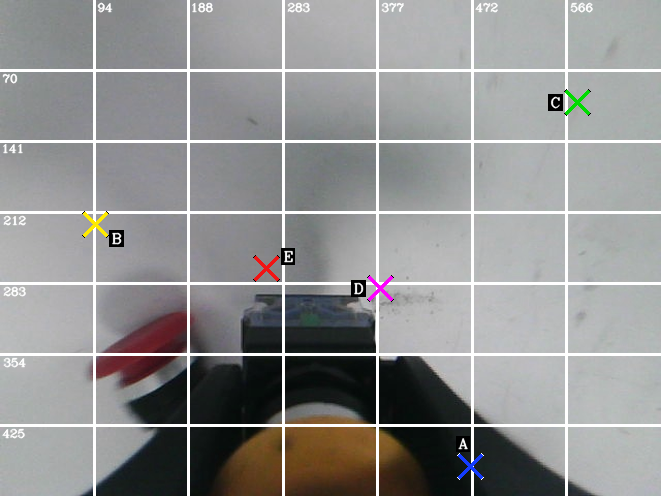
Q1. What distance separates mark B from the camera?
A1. 18.8 cm

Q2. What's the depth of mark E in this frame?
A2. 18.7 cm

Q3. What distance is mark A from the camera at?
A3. 6.6 cm

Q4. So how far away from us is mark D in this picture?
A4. 18.6 cm

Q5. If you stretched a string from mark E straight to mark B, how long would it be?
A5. 6.5 cm

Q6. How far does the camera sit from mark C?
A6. 17.0 cm

